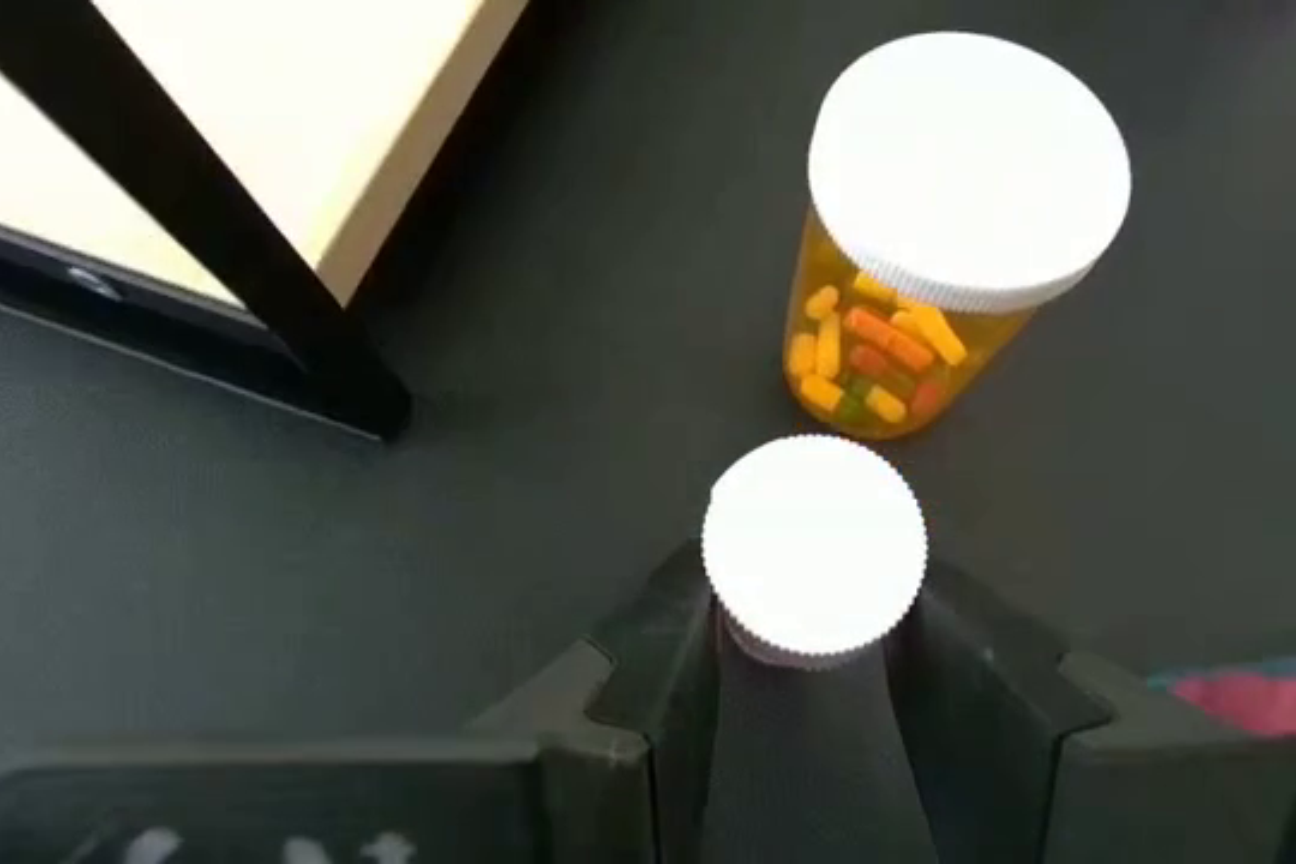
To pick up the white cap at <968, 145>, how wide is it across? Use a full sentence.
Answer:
To grasp the white cap at <968, 145>, the gripper must open about 0.045 m.
